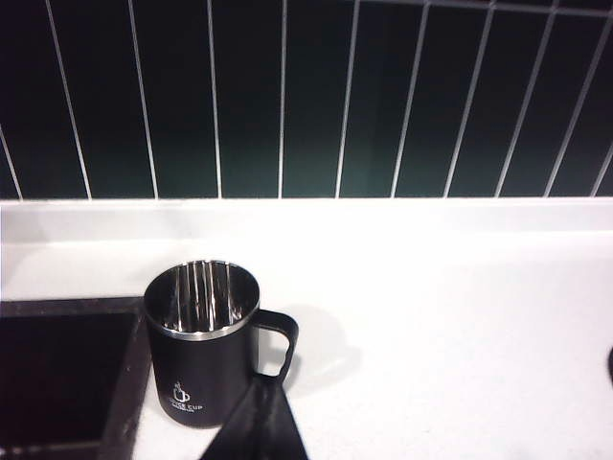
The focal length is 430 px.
the mug left-right offset:
left 9 cm
axial distance tip to the mug:
21 cm
